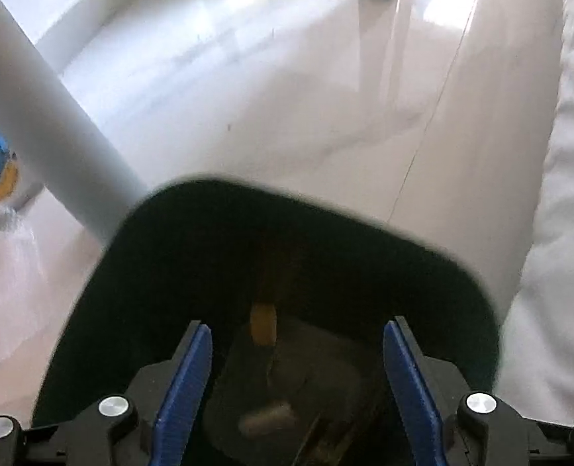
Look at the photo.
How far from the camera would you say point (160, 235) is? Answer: Point (160, 235) appears at a camera distance of 9.5 inches.
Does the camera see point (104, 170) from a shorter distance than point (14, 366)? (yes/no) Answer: yes
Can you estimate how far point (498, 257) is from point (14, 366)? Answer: The actual distance between point (14, 366) and point (498, 257) is close to 26.8 inches.
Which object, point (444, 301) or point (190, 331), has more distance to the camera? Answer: Of point (444, 301) and point (190, 331), the more remote from the camera is point (444, 301).
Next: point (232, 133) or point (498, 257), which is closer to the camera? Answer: Between point (232, 133) and point (498, 257), the one that comes first in depth is point (498, 257).
